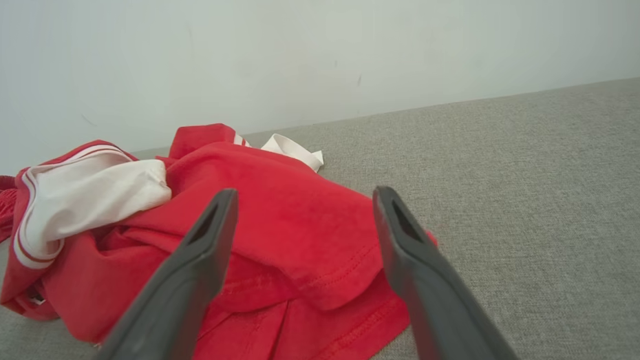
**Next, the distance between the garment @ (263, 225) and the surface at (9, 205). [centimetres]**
approximately 33.4 centimetres

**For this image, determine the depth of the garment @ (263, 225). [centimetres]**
approximately 20.1 centimetres

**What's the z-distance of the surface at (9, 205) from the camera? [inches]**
approximately 13.8 inches

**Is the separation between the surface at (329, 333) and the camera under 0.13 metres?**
no

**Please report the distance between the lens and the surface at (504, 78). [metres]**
approximately 0.493 metres

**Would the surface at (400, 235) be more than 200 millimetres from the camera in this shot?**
no

